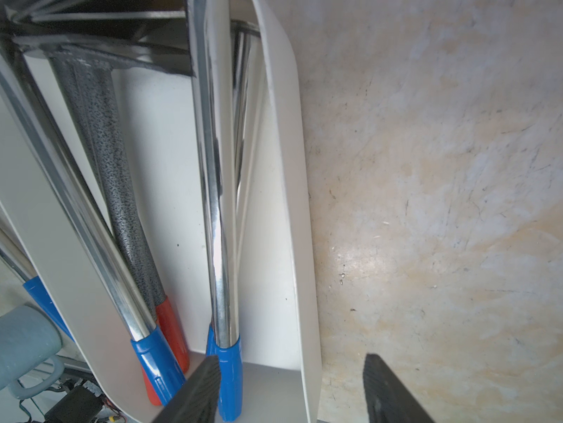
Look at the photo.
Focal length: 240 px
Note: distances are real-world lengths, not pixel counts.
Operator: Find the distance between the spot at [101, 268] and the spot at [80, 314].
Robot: The distance from the spot at [101, 268] to the spot at [80, 314] is 8.3 centimetres.
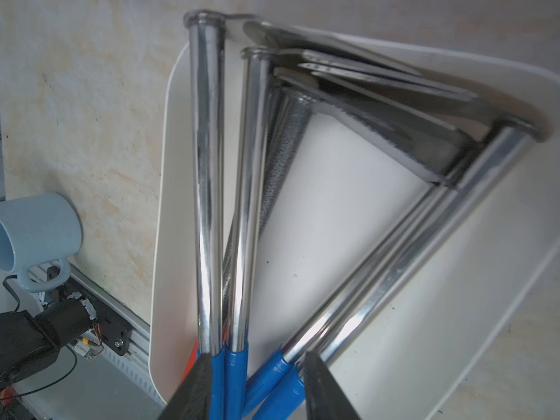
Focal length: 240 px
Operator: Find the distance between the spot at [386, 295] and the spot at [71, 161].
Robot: The distance from the spot at [386, 295] to the spot at [71, 161] is 45.5 centimetres.
